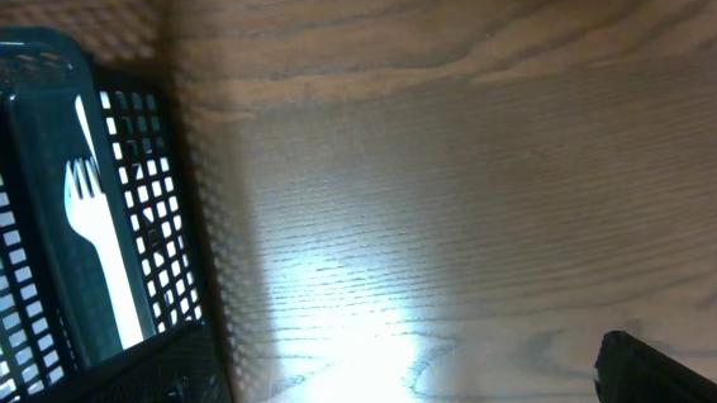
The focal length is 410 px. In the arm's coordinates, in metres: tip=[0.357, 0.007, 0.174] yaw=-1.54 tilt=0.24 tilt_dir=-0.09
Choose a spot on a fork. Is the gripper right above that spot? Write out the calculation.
Fork: pixel (85, 198)
Going straight down, the gripper lands at: (395, 206)
Error right in the picture ≈ -0.198 m
Error up in the picture ≈ 0.007 m
Picture right, in the arm's axes = (cos(yaw), sin(yaw)) = (cos(-1.54), sin(-1.54)) = (0.031, -1.000)
Picture up, in the arm's axes = (-sin(yaw), cos(yaw)) = (1.000, 0.031)
Move = error right * picture right + error up * picture up = -0.198 * (0.031, -1.000) + 0.007 * (1.000, 0.031) = (0.001, 0.198) m
Target = tip + move = (0.357, 0.007) + (0.001, 0.198) = (0.358, 0.205) m
Distance to move = sqrt(0.001^2 + 0.198^2) = 0.198 m
Lined up (within 0.02 m)? 0.198 >= 0.02, so no
